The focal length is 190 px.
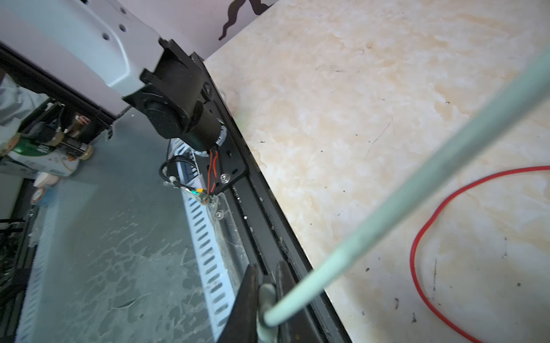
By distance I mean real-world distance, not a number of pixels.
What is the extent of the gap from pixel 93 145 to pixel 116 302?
16.11 inches

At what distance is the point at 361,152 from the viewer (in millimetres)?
240

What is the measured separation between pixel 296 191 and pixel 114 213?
0.357m

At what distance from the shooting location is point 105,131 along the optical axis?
20.73 inches

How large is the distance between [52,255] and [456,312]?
0.638 metres

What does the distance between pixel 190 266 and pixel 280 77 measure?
322 mm

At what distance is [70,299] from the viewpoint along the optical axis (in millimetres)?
322

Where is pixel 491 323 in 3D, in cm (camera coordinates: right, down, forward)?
(17.3, 11.6, 14.8)

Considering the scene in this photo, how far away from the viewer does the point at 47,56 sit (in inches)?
16.43

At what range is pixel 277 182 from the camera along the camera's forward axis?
0.269 meters

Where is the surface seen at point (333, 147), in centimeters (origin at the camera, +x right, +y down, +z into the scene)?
(8.9, -1.9, 25.8)

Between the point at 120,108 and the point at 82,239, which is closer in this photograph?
the point at 82,239

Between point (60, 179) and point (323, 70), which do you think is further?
point (60, 179)

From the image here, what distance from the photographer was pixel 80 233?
15.20 inches

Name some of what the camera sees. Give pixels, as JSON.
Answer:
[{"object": "pale green cord", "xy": [417, 183]}, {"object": "orange-red cord", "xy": [412, 258]}]

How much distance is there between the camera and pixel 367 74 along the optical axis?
0.932 ft

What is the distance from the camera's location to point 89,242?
0.364 metres

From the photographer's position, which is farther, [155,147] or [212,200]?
[155,147]
